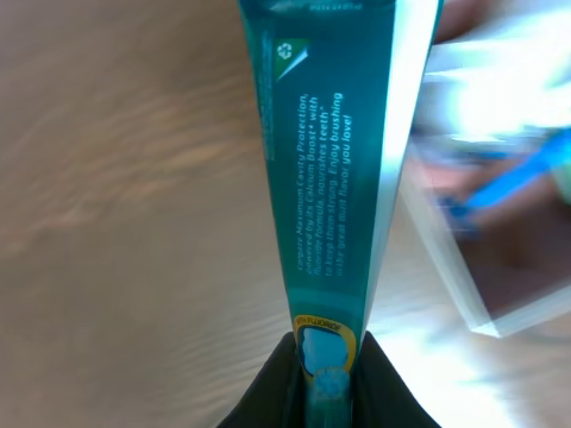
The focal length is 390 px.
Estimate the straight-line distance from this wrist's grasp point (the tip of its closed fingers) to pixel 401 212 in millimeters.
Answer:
232

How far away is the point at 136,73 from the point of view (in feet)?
1.08

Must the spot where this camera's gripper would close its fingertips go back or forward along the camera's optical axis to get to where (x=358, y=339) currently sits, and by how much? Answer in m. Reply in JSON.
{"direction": "back", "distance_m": 0.028}

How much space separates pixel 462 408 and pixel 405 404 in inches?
12.06

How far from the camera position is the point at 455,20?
30.0cm

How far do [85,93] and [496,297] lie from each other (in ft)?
1.25

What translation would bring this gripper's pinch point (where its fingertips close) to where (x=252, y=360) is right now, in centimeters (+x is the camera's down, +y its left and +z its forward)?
(8.8, 3.4, 22.8)

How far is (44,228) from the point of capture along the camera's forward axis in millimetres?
340

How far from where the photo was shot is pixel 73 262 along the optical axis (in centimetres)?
33.8

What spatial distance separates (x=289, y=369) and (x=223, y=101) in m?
0.28

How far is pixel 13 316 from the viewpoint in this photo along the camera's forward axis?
34.4 cm

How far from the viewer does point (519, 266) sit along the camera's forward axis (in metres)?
0.30

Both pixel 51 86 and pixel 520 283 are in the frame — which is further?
pixel 51 86

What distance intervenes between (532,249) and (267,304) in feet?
0.73

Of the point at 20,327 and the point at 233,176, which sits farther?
the point at 20,327

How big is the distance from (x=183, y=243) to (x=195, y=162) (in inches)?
2.66

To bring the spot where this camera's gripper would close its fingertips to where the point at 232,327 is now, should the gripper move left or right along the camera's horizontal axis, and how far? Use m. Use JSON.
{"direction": "left", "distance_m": 0.051}

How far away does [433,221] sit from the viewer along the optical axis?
1.000ft

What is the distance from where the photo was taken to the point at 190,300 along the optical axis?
0.33 m

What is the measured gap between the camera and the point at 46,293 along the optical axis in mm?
340

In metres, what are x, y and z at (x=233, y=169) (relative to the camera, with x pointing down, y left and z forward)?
(-0.037, 0.042, 0.322)

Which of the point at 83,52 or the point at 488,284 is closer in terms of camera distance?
the point at 488,284

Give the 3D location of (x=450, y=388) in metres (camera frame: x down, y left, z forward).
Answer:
(0.144, -0.136, 0.306)

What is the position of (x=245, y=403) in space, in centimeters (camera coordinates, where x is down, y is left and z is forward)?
(3.0, 0.6, 6.2)

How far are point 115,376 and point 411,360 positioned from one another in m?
0.25
